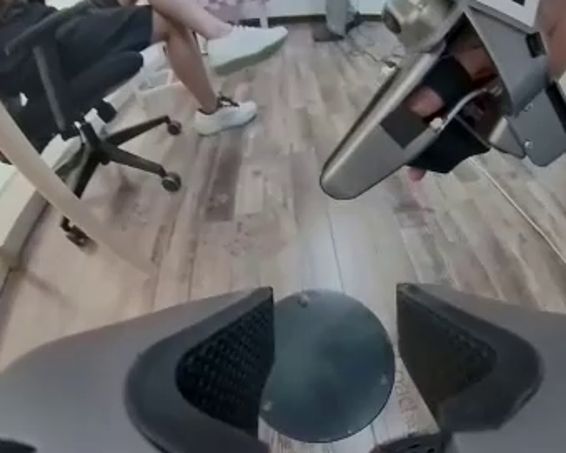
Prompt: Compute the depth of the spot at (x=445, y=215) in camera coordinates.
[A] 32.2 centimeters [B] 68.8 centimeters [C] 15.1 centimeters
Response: B

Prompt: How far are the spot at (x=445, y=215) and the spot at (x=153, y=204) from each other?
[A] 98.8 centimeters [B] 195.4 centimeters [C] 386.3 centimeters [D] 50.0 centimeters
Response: A

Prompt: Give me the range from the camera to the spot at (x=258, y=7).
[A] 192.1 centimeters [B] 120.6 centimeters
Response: A

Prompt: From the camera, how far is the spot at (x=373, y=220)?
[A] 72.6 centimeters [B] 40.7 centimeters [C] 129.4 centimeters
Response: A

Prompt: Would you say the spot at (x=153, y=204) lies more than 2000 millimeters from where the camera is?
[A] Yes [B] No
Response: B

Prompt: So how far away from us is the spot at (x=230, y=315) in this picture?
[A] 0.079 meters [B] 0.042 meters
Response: A

